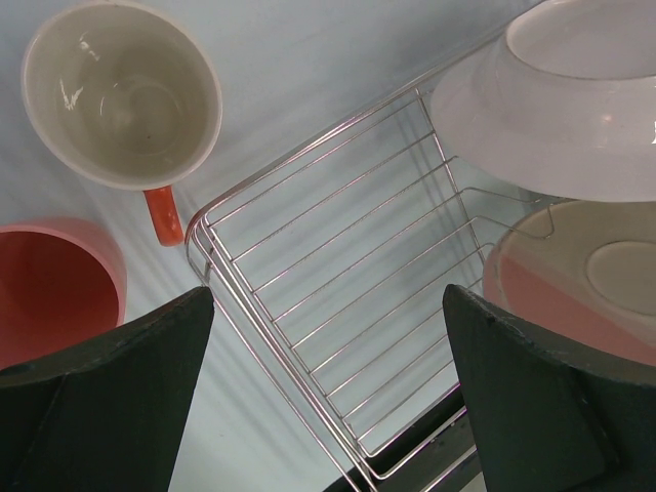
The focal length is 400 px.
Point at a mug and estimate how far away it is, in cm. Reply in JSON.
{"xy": [121, 91], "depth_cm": 25.9}
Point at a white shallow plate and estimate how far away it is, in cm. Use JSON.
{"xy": [549, 108], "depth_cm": 21.6}
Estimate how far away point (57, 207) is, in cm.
26.3
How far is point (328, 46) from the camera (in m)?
0.308
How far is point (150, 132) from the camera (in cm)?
27.1
